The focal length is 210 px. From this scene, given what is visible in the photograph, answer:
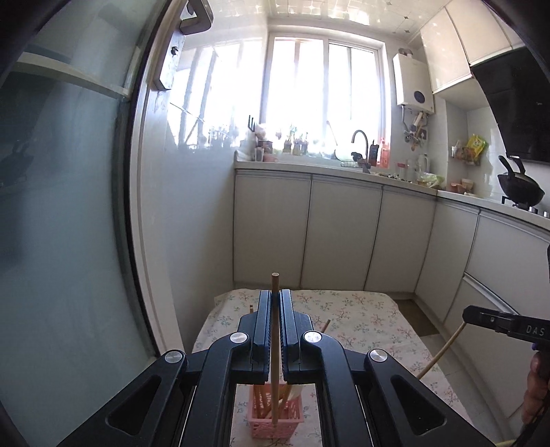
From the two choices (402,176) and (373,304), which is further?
(402,176)

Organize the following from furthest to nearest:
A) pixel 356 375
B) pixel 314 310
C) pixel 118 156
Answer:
pixel 314 310 → pixel 118 156 → pixel 356 375

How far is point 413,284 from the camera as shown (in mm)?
1188

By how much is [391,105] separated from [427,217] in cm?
104.3

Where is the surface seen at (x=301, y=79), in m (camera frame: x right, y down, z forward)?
(0.222, -1.420, 1.452)

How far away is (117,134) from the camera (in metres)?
0.164

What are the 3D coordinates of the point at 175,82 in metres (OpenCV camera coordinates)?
(-0.253, -0.400, 0.377)

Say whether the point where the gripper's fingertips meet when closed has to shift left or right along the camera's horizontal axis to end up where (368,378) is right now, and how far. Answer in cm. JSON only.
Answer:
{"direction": "right", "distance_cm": 3.4}

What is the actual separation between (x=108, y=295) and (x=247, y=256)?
102.1 cm

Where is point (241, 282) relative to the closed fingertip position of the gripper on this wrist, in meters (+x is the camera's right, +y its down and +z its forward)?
(-0.210, 0.214, 1.127)

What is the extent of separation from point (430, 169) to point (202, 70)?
69.25 inches

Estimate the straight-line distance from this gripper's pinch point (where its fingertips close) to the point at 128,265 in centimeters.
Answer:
19.6

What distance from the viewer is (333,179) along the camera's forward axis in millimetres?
1046

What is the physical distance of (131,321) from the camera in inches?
8.91

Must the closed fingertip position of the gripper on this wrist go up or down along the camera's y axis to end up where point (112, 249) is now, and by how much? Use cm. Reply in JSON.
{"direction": "up", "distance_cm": 2.5}

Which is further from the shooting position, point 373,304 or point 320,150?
point 320,150

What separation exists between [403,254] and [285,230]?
29.16 inches

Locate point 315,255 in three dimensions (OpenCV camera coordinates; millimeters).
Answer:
(218, 80, 1171)

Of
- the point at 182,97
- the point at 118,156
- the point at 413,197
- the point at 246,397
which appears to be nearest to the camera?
the point at 118,156

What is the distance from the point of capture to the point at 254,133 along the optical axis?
1446 mm

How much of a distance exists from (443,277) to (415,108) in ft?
4.482

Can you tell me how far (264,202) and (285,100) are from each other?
1.080 metres

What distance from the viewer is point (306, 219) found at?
1.116 metres

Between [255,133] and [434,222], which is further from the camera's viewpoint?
[255,133]

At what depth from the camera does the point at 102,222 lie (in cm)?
17.4

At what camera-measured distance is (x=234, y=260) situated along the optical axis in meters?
1.216

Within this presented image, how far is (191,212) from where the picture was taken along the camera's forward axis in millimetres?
636
